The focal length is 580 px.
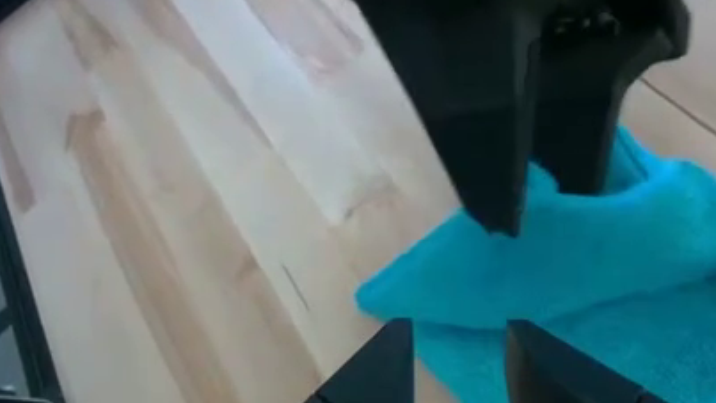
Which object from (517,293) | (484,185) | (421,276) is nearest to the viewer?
(484,185)

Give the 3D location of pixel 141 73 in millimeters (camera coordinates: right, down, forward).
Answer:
(-163, -96, 468)

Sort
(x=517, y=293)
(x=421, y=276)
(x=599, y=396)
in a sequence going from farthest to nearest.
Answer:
(x=421, y=276) → (x=517, y=293) → (x=599, y=396)

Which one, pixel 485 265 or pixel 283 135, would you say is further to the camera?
pixel 283 135

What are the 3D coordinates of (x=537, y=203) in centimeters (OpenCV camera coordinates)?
(6.9, 0.1, 21.6)

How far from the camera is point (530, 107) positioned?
15.2 centimetres

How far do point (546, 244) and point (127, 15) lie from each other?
426 millimetres

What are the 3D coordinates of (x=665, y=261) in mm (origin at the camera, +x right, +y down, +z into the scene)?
(121, 24, 215)

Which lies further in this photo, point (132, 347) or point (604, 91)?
point (132, 347)

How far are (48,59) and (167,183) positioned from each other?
217 mm

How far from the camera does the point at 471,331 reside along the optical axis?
25.9 centimetres

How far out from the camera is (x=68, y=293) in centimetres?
39.1

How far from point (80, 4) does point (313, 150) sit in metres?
0.319

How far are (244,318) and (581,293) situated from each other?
0.186 m

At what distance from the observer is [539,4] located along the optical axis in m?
0.147

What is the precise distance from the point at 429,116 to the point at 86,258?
1.037 feet

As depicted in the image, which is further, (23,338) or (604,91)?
(23,338)

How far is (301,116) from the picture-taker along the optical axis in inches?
14.96

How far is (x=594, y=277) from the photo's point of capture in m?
0.226

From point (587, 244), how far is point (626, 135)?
0.077m

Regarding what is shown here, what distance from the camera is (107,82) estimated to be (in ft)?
1.577

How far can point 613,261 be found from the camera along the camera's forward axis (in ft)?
0.725

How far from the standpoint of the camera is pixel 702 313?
0.221 meters
